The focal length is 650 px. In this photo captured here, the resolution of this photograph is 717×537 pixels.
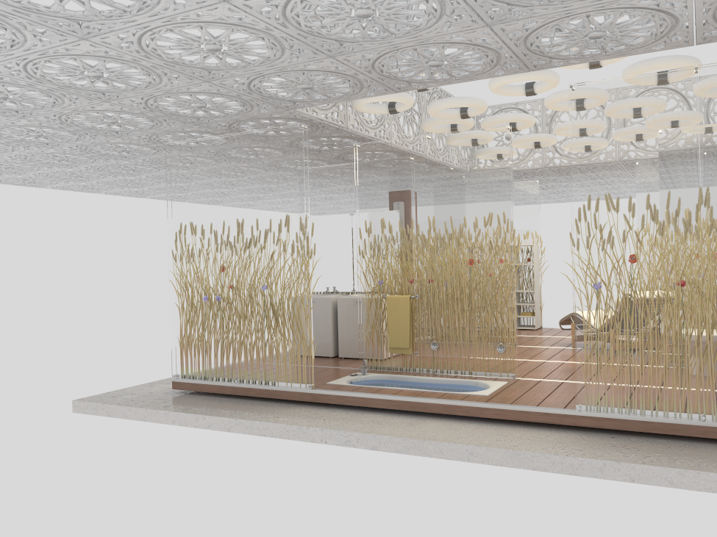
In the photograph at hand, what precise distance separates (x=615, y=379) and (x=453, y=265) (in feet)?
7.65

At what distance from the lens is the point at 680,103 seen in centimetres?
482

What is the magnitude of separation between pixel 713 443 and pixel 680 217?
168cm

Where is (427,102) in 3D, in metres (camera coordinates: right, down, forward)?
(1.05, -2.54, 9.96)

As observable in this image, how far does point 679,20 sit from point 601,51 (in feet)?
2.23

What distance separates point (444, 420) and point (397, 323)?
5.57 feet

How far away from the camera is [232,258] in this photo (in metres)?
6.79

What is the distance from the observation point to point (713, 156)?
4.73 meters

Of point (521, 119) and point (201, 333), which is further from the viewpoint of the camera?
point (521, 119)

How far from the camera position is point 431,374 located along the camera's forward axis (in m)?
7.10

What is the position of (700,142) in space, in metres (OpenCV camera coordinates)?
(2.49, -0.92, 4.76)

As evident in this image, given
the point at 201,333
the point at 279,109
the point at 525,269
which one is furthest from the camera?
the point at 525,269

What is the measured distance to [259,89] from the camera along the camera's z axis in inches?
228

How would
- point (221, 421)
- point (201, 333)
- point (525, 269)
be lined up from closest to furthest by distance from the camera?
point (221, 421)
point (201, 333)
point (525, 269)

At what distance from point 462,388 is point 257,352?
210cm

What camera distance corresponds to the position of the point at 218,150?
22.5 feet

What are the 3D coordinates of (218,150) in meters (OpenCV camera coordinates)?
(-1.48, -1.24, 6.85)

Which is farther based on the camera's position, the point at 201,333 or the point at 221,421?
the point at 201,333

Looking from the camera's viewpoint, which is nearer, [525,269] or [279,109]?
[279,109]

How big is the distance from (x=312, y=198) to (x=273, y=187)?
273cm

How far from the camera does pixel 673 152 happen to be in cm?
484

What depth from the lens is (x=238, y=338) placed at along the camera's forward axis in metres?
6.77

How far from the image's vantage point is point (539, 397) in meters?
5.76
